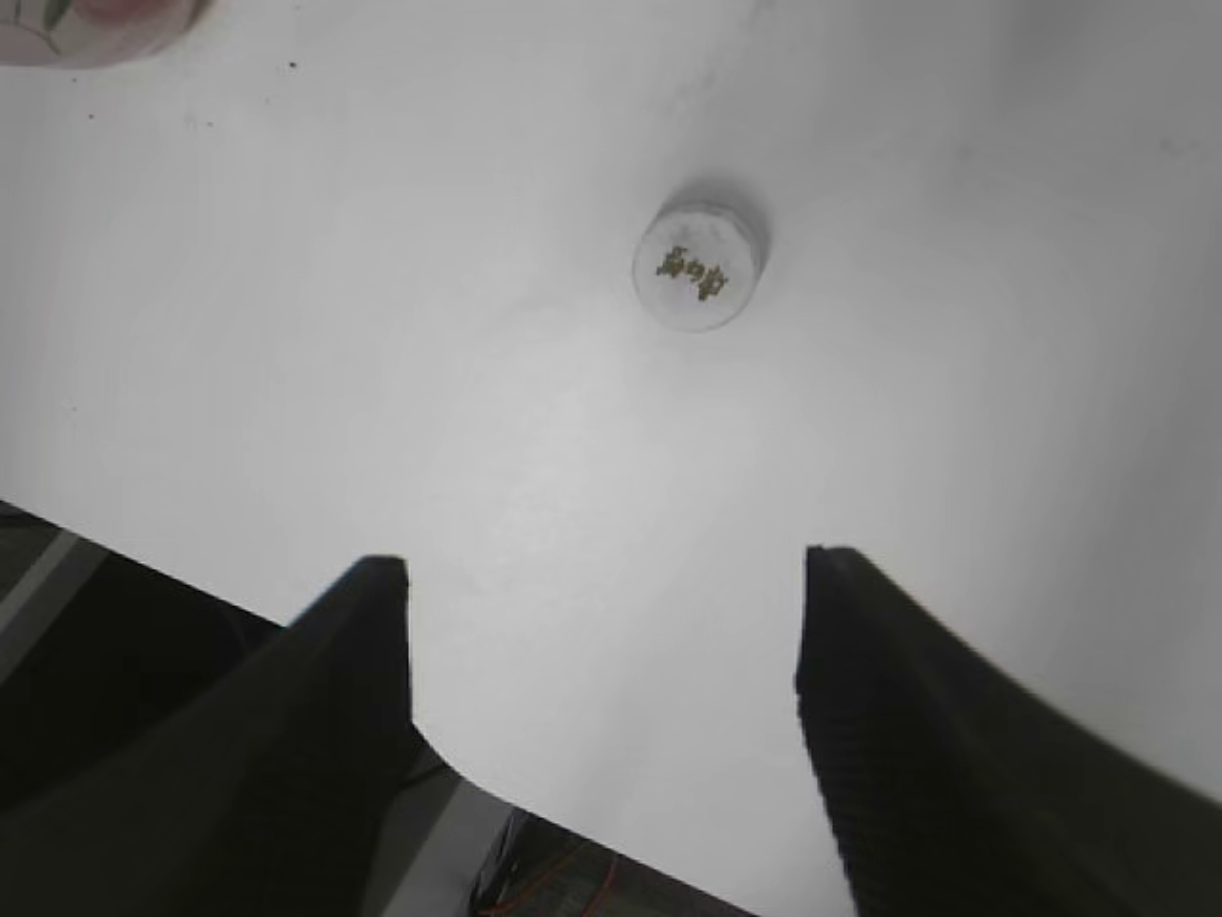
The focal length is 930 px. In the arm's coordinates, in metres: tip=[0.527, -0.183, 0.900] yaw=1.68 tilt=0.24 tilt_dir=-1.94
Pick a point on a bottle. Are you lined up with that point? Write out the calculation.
Bottle: pixel (44, 33)
Going straight down, the gripper lands at: (697, 376)
Gap right in the image ≈ -0.130 m
Gap up in the image ≈ 0.077 m
Image right, in the arm's axes = (cos(yaw), sin(yaw)) = (cos(1.68), sin(1.68)) = (-0.109, 0.994)
Image up, in the arm's axes = (-sin(yaw), cos(yaw)) = (-0.994, -0.109)
Move = gap right × image right + gap up × image up = -0.130 × (-0.109, 0.994) + 0.077 × (-0.994, -0.109) = (-0.062, -0.138) m
Goal = tip + move = (0.527, -0.183) + (-0.062, -0.138) = (0.465, -0.321) m
Distance to move = √((-0.062)² + (-0.138)²) = 0.151 m
Lined up (within 0.02 m)? 0.151 ≥ 0.02, so no
